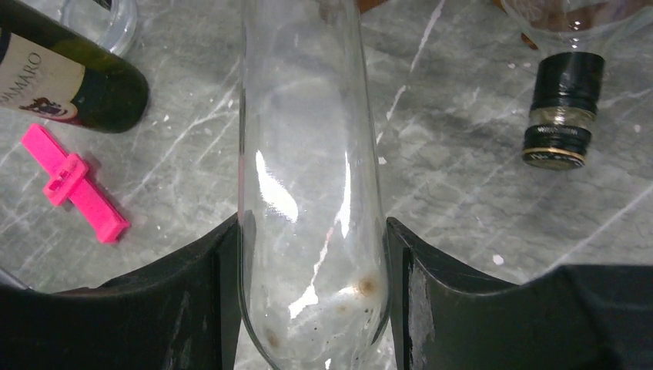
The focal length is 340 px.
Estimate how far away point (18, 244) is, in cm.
33.8
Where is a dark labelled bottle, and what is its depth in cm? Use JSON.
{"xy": [73, 81], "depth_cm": 24.9}
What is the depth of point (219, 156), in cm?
29.8
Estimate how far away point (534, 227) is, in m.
0.237
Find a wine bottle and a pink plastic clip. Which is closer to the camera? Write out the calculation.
Wine bottle: pixel (307, 155), depth ≈ 12.3 cm
Pink plastic clip: pixel (73, 185), depth ≈ 31.5 cm
Comparison: 12.3 < 31.5
Closer: wine bottle
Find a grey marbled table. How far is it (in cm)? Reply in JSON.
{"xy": [462, 177], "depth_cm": 25.2}
